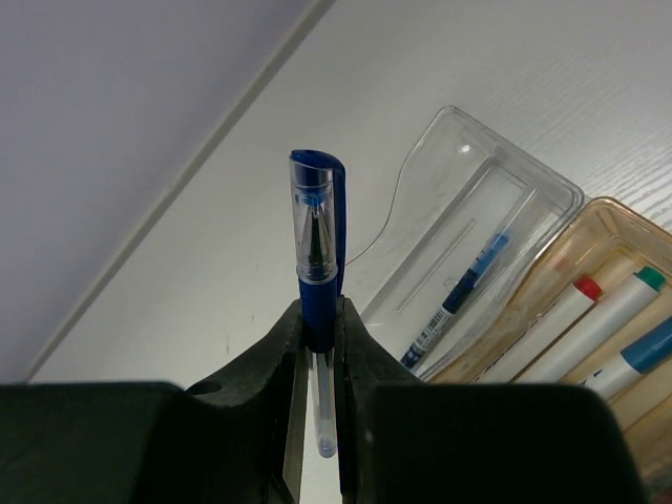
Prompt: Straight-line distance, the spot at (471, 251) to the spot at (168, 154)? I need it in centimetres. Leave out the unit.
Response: 36.1

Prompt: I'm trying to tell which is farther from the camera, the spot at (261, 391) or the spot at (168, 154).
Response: spot at (168, 154)

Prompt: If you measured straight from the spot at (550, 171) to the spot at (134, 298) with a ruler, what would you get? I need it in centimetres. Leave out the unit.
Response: 47.3

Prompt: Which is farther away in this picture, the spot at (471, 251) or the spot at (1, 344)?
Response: spot at (1, 344)

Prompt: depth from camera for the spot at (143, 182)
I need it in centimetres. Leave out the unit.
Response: 47.9

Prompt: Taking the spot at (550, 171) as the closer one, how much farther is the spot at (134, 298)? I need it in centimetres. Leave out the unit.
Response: 28.3

